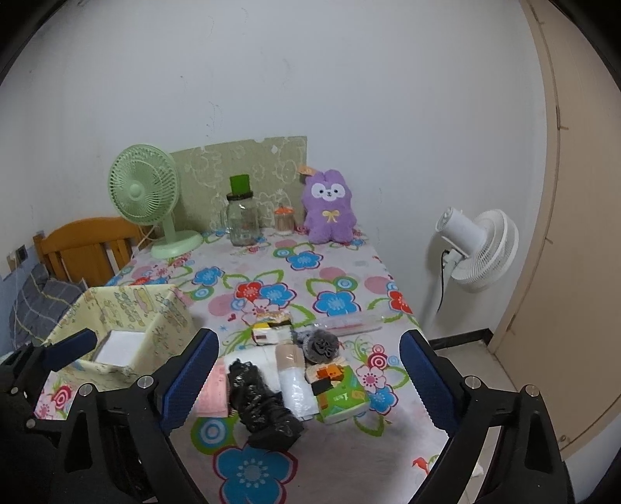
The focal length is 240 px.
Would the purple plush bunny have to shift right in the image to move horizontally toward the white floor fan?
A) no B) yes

B) yes

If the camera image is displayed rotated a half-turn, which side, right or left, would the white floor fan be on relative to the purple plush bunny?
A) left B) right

A) left

